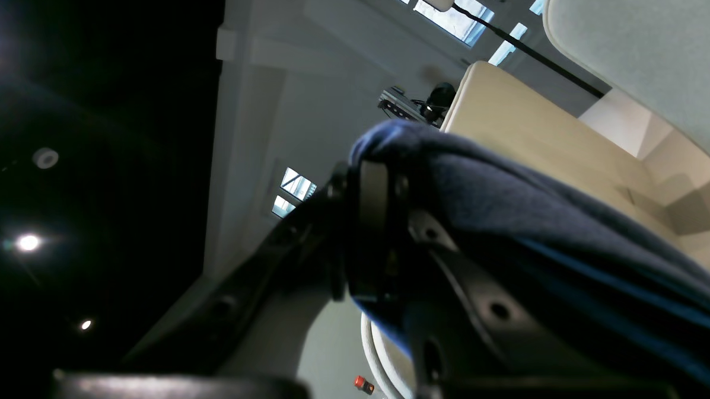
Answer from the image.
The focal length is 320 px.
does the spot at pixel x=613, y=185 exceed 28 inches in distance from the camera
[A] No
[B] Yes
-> [A]
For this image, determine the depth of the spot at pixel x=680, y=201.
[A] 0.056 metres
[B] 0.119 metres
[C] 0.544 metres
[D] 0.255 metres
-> [C]
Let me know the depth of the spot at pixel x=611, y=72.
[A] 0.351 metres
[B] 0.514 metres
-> [A]
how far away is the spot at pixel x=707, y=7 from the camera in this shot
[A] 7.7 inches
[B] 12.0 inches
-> [B]
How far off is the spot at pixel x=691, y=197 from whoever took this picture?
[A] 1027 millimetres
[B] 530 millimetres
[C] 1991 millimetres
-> [B]
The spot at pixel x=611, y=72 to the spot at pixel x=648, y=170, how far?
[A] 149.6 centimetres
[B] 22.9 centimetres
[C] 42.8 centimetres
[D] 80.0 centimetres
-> [C]
